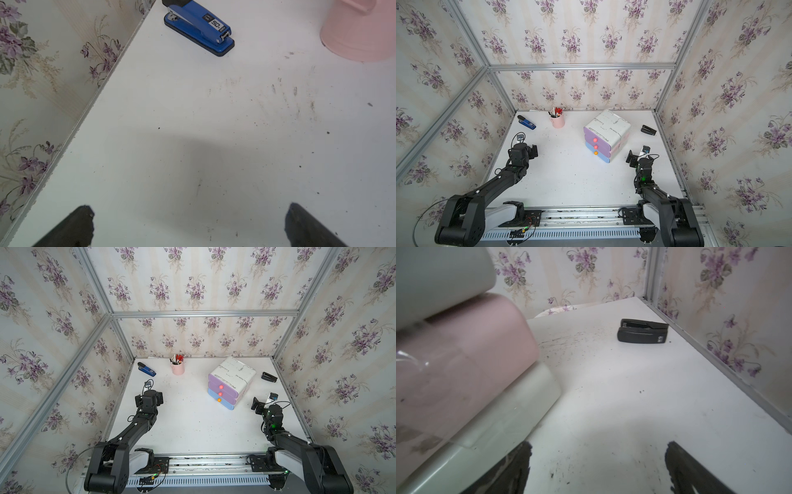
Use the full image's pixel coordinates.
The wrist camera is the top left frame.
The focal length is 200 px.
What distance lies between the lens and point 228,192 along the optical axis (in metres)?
0.208

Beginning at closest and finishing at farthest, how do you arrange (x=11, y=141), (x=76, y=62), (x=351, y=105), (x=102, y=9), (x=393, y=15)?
(x=393, y=15) < (x=351, y=105) < (x=11, y=141) < (x=76, y=62) < (x=102, y=9)

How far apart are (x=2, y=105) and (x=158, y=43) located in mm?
228

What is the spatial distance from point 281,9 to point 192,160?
0.929 feet

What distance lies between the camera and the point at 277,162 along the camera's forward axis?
214 mm

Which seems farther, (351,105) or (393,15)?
(351,105)

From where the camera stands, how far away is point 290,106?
0.241 m

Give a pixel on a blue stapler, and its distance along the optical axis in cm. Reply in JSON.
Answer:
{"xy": [198, 19], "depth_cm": 27.8}

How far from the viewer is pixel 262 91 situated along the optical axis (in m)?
0.258

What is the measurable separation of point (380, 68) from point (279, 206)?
0.202 m

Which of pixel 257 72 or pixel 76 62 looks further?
pixel 76 62

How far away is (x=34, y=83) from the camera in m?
0.260

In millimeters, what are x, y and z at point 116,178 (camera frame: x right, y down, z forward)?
(-96, 59, 234)

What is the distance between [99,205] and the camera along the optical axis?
0.222 m

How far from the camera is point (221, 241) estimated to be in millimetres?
190

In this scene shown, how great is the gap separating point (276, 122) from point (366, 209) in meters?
0.102

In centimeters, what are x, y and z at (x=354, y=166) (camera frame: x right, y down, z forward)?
(14.9, 3.8, 20.2)

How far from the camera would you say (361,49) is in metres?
0.227
